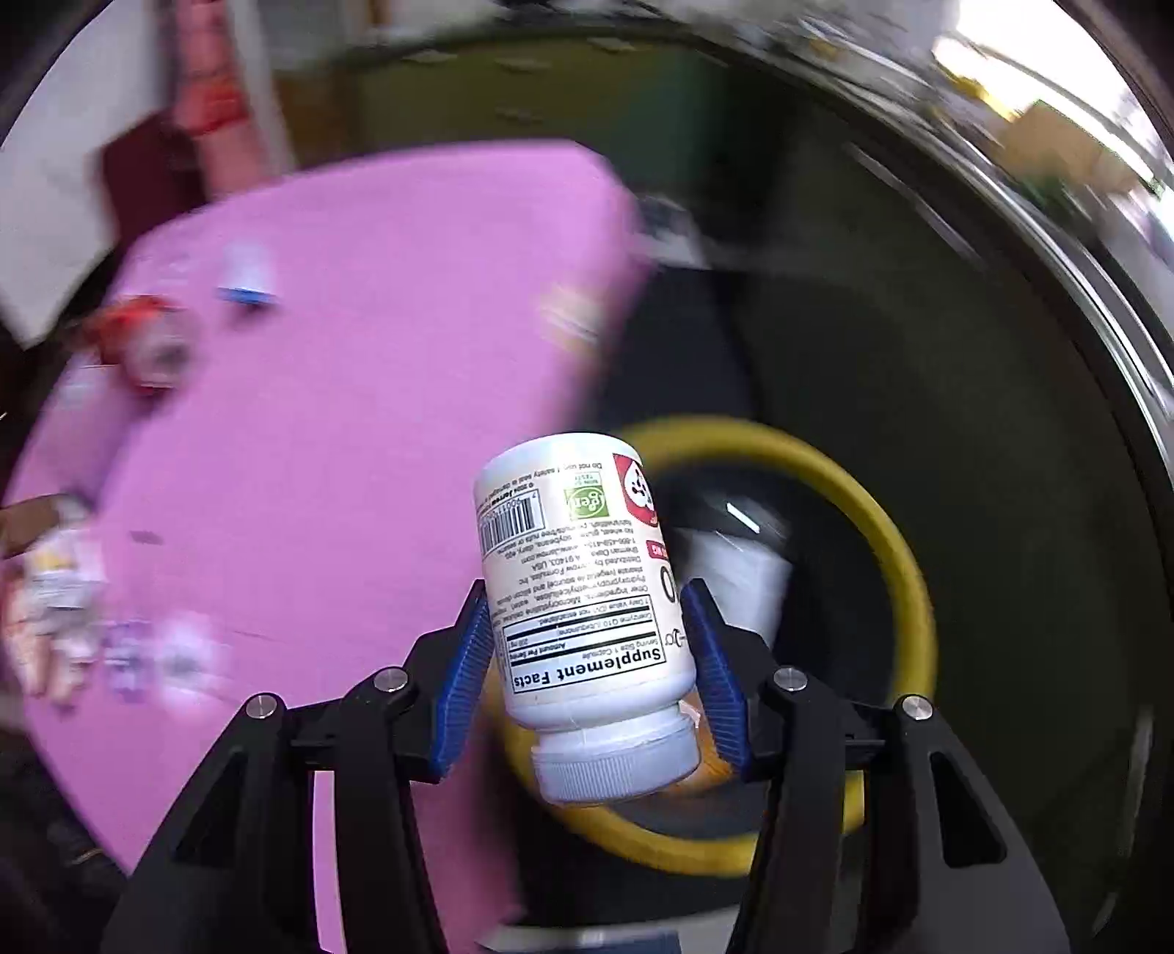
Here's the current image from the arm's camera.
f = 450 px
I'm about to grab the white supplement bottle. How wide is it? roughly 0.041 m
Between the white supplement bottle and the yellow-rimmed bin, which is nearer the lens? the white supplement bottle
